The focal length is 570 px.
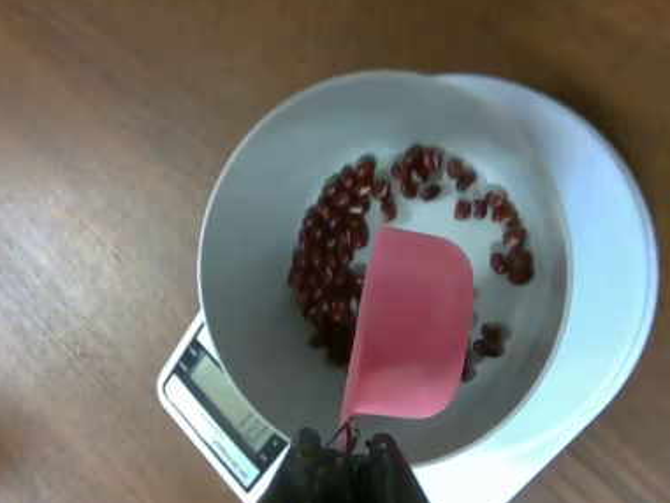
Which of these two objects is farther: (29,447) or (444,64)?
(29,447)

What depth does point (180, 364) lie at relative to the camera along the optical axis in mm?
282

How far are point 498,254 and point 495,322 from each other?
2.4 cm

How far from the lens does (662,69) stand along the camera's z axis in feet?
0.709

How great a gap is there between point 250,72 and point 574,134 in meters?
0.168

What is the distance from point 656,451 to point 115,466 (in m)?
0.273

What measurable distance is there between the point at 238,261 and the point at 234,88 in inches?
4.96

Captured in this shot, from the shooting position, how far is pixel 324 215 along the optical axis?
222 millimetres

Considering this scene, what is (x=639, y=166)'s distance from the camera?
21.9 cm

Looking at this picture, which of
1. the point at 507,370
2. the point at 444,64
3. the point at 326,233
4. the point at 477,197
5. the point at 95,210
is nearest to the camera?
the point at 507,370

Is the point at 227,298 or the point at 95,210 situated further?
the point at 95,210

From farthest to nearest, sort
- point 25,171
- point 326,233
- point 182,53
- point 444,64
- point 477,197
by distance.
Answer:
point 25,171
point 182,53
point 444,64
point 326,233
point 477,197

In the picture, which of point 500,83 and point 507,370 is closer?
point 507,370

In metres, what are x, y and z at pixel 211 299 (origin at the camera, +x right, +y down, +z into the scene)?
(-0.042, 0.017, 0.197)

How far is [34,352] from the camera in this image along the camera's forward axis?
34.9 centimetres

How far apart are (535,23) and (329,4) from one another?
98 millimetres

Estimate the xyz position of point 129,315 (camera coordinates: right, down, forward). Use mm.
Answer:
(-113, 36, 320)

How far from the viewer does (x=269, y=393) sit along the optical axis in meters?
0.194

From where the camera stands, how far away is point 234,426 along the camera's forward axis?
271 millimetres

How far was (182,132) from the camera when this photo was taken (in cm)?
30.8

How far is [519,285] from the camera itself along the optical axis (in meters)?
0.190

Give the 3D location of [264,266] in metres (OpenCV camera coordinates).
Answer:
(-0.026, 0.006, 0.216)

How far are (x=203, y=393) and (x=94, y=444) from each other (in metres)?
0.098
